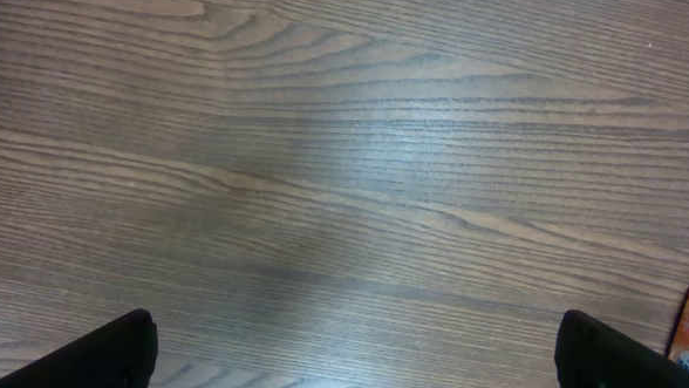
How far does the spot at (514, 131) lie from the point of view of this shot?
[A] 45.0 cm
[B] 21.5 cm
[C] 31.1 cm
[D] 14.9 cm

C

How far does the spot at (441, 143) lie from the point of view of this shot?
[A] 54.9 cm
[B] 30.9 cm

B

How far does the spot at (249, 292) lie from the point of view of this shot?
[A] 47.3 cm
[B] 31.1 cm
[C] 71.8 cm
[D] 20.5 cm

B

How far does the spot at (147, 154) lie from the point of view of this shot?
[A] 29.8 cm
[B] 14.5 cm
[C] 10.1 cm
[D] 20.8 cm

A

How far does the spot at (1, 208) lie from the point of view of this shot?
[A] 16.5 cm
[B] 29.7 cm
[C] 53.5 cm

B

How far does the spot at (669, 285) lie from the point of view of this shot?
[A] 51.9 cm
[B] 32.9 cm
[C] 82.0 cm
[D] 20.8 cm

B

